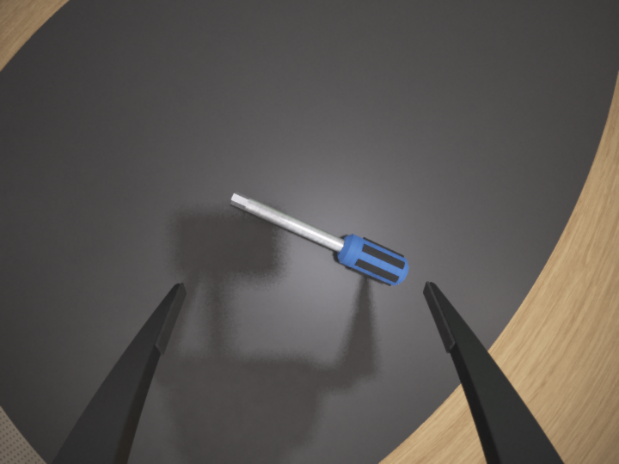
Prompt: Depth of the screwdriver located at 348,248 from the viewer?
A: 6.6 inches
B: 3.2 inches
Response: A

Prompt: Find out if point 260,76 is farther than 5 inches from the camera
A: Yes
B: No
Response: A

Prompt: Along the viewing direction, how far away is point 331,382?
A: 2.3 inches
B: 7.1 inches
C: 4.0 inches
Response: B

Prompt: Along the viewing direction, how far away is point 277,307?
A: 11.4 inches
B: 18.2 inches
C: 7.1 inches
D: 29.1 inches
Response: C

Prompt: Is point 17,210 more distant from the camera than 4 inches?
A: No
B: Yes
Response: B

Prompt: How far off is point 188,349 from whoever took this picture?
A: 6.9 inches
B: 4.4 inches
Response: A

